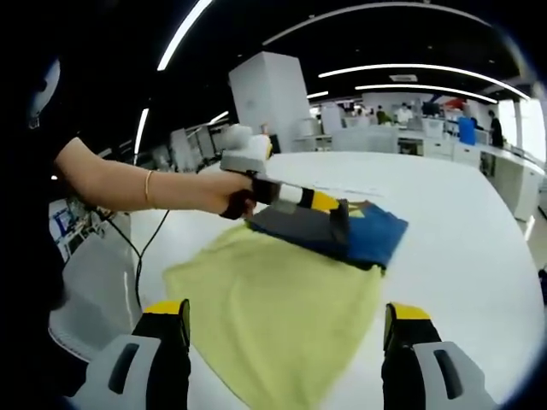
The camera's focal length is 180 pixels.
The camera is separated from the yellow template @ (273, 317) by 20 centimeters.
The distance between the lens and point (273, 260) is 30 centimeters.
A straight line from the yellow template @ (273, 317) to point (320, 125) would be 282 centimeters long.
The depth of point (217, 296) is 25 centimeters.
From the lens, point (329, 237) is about 32 centimeters away.
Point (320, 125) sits 247 centimeters from the camera.
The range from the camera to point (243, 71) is 242 centimeters.
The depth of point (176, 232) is 49 centimeters.
